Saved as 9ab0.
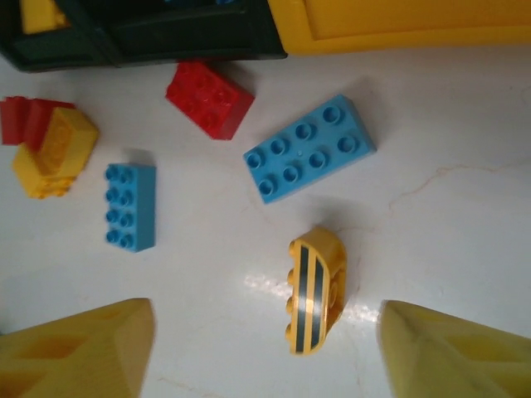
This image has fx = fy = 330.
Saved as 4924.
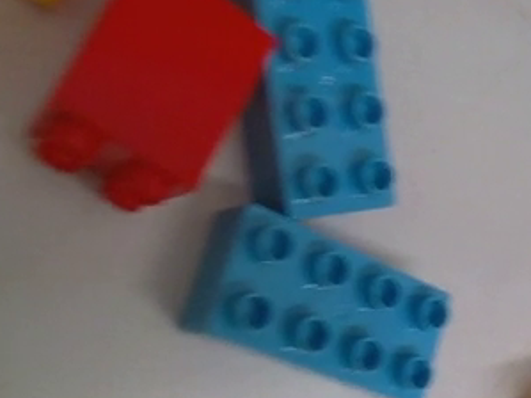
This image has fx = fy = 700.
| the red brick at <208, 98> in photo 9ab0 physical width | 3.2 cm |
